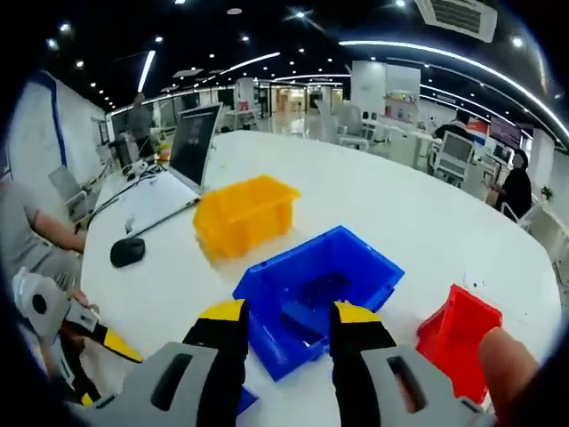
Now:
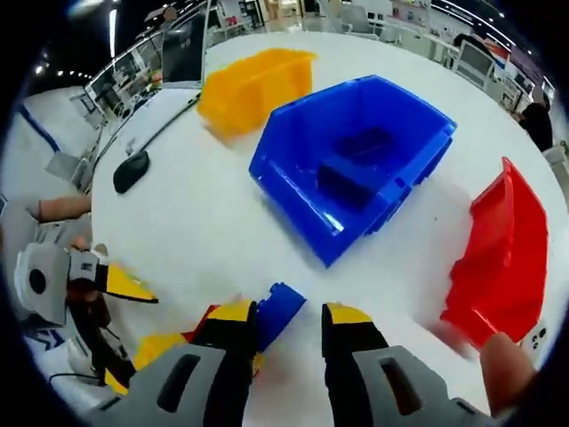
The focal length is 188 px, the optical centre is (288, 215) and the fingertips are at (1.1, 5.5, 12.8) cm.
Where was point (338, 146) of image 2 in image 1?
[302, 287]
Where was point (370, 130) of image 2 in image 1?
[331, 274]
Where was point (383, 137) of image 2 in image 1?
[341, 281]
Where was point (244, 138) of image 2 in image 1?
[229, 262]
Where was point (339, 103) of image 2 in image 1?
[305, 258]
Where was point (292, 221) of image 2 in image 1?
[253, 347]
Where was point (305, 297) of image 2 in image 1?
[258, 395]
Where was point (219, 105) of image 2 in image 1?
[211, 228]
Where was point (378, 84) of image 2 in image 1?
[342, 237]
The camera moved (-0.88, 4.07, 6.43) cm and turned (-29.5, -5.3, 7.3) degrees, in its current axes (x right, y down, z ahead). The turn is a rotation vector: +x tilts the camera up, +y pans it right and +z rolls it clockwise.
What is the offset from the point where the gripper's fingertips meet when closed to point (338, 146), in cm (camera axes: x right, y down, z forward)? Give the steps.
Match in image 1: (302, 287)
Lens distortion: too large to triangulate
Depth ~ 20.0 cm
Right of the camera ~ 5.7 cm
Down from the camera ~ -7.9 cm
Offset = (right, down, depth) - fingertips = (5.7, -7.9, 20.0) - (1.1, 5.5, 12.8) = (4.6, -13.4, 7.2) cm
Between the fingers? no
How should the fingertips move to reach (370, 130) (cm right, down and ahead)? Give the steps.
Match in image 1: (331, 274)
Lens distortion: too large to triangulate
Depth ~ 18.9 cm
Right of the camera ~ 9.6 cm
Down from the camera ~ -9.9 cm
Offset = (right, down, depth) - fingertips = (9.6, -9.9, 18.9) - (1.1, 5.5, 12.8) = (8.5, -15.4, 6.1) cm
Between the fingers? no
